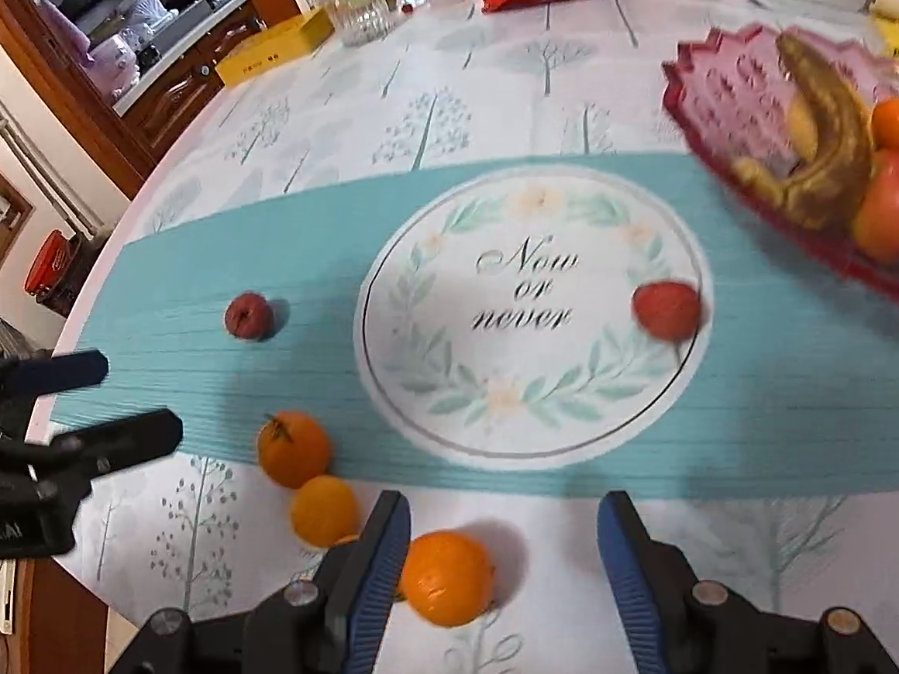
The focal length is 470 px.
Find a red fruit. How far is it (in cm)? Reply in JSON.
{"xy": [666, 308], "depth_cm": 20.3}
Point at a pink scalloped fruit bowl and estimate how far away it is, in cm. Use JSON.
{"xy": [731, 91], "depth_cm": 24.7}
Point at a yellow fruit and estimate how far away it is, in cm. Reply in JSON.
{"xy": [322, 507], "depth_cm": 19.7}
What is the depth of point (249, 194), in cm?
37.4
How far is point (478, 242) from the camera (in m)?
0.278
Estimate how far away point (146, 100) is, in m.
0.960
